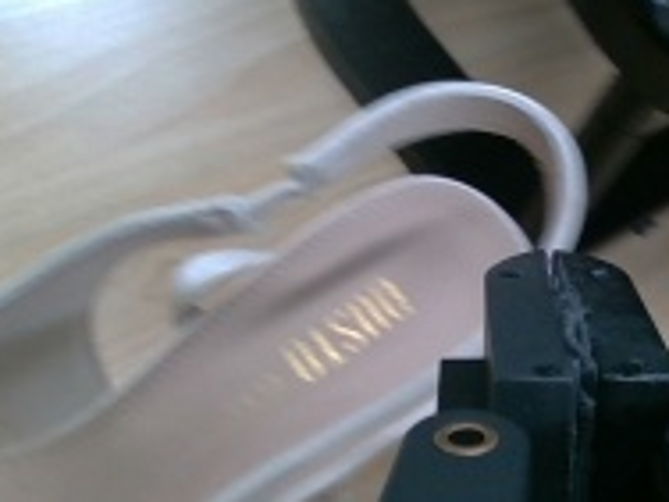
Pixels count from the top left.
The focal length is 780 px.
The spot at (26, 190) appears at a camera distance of 23.8 centimetres.
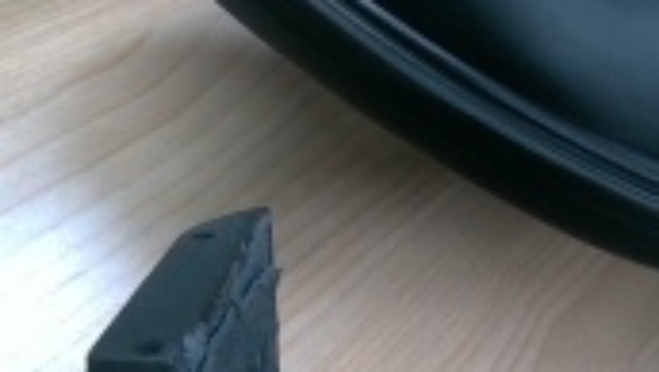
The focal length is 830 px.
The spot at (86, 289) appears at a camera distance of 18.0 centimetres.
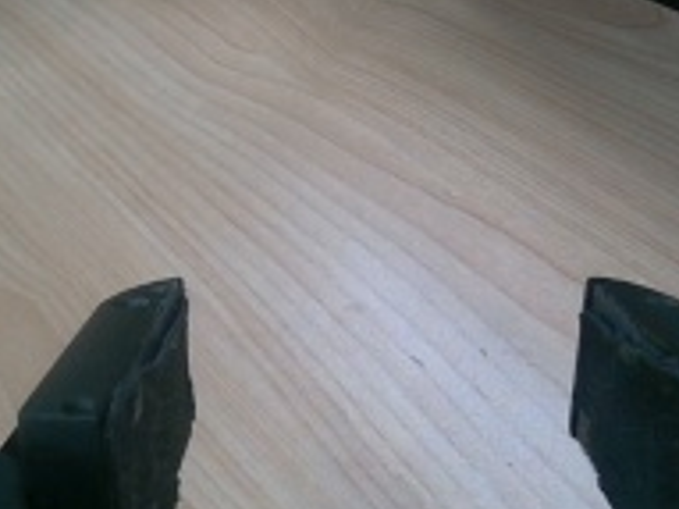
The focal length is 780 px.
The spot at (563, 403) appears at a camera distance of 19.1 centimetres.
